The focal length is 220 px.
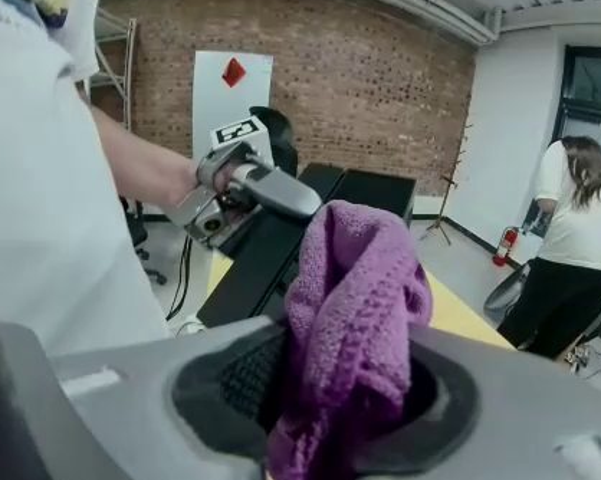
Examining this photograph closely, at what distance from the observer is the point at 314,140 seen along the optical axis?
6.428ft

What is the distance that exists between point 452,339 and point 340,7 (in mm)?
2480

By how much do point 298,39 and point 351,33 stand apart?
0.521 metres

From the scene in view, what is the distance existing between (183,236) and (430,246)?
2.441m

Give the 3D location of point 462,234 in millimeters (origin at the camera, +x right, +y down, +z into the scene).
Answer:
(2038, -15, 2332)

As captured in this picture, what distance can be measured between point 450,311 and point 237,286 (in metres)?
0.518

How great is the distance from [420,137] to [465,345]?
2.698 meters

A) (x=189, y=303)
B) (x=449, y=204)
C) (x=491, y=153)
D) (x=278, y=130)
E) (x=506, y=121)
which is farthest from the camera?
(x=449, y=204)

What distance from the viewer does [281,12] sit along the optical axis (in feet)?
4.249

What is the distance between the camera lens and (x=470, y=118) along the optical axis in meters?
1.955

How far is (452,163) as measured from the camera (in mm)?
2322

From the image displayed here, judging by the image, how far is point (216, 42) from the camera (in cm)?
136.8

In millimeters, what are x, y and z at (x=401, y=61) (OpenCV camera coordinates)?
(1001, -1820, 1629)

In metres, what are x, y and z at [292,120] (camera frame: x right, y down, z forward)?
(-0.094, -1.099, 1.828)

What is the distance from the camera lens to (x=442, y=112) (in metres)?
1.963

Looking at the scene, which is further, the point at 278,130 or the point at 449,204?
the point at 449,204

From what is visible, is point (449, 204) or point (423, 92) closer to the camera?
point (423, 92)

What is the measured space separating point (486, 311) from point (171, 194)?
6.560 feet

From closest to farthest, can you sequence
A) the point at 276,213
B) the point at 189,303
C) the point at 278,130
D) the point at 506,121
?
the point at 276,213 < the point at 278,130 < the point at 189,303 < the point at 506,121

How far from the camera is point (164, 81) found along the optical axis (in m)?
1.461

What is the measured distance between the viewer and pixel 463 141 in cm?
213.8

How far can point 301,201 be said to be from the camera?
179 mm

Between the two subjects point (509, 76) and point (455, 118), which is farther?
point (455, 118)
